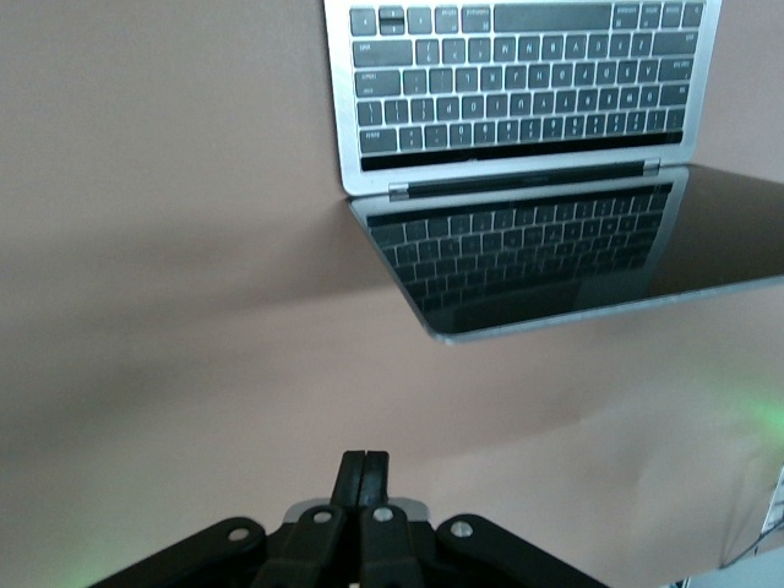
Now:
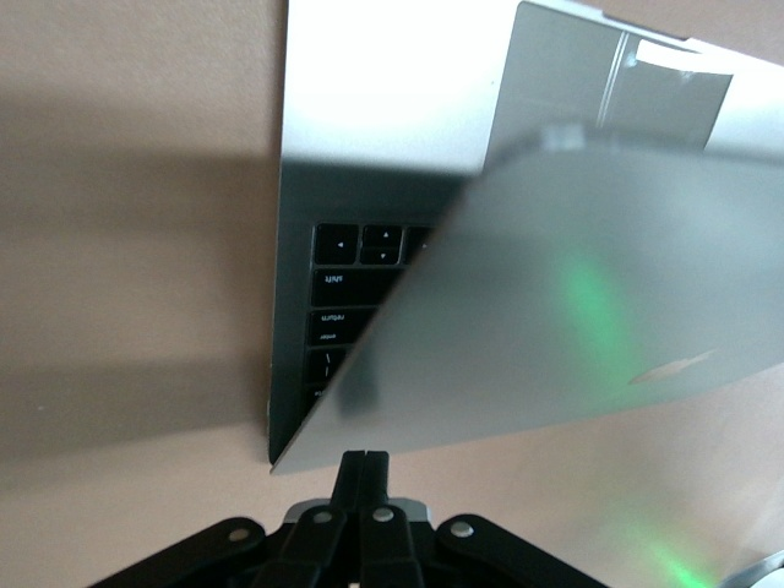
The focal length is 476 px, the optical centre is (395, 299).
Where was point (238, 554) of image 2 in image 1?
on the gripper
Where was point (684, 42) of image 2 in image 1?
out of view
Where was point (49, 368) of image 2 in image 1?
[214, 114]
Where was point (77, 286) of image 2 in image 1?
[223, 59]
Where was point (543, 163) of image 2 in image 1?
out of view
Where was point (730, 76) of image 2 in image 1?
out of view
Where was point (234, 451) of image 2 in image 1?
[322, 185]
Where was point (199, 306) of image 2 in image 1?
[288, 73]
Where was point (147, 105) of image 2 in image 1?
out of view
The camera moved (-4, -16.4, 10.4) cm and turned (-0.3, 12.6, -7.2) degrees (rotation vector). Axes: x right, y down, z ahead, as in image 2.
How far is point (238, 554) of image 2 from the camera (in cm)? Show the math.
Match in image 1: it moves with the camera, so can't triangulate
Estimated depth ~ 10.3 cm
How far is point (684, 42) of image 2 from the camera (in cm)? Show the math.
Match in image 1: out of view, so can't triangulate
Estimated depth ~ 21.6 cm
